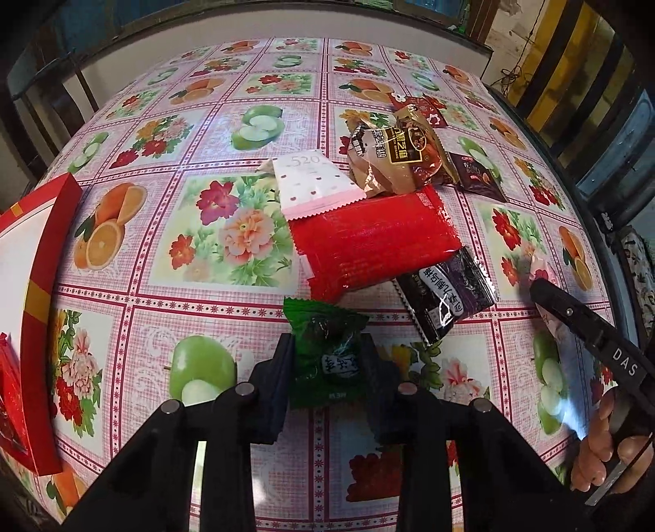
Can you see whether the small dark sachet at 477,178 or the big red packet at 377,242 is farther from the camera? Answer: The small dark sachet sits farther back.
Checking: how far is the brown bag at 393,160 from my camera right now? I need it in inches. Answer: That's 6 inches.
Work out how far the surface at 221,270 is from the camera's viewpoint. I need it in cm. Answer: Close to 14 centimeters.
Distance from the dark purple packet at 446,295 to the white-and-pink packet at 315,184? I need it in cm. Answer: Roughly 10 centimeters in a straight line.
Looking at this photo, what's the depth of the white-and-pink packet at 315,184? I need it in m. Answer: The depth is 0.15 meters.
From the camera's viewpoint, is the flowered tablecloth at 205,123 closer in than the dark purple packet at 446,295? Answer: No.
